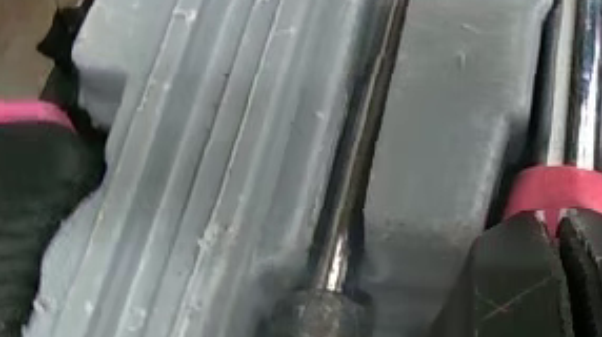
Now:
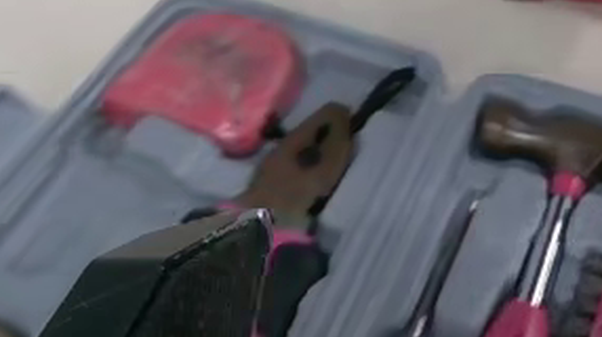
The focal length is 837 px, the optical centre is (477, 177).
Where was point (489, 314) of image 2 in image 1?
[486, 204]
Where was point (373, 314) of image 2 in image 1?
[221, 260]
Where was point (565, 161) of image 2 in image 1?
out of view
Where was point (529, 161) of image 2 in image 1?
out of view
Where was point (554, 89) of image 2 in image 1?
out of view
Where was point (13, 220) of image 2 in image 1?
out of view
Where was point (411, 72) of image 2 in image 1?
out of view
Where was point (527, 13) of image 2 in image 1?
out of view
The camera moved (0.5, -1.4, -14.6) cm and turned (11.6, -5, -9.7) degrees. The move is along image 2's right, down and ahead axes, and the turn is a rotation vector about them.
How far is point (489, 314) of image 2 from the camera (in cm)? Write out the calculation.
Match in image 1: (486, 204)
Lens distortion: small
Without the rotation = (486, 204) rotated by (-11.6, 5, 9.7) degrees = (541, 384)
Disparity in y = 384 - 314 = 70 px
Pixels from centre = 384 - 177 = 207 px
Depth = (focal length * move down - pixels from centre * move ahead) / disparity = (837 * (-1.4) - 207 * (-14.6)) / 70 = (-1171.8 - (-3022.2)) / 70 = 1850.4 / 70 = 26.4 cm
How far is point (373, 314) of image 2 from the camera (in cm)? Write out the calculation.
Match in image 1: (221, 260)
Lens distortion: small
Without the rotation = (221, 260) rotated by (-11.6, 5, 9.7) degrees = (266, 393)
Disparity in x = 266 - 373 = -107 px
Pixels from centre = 266 - 477 = -211 px
Depth = (focal length * move right - pixels from centre * move ahead) / disparity = (837 * 0.5 - (-211) * (-14.6)) / (-107) = (418.5 - 3080.6) / (-107) = -2662.1 / (-107) = 24.9 cm
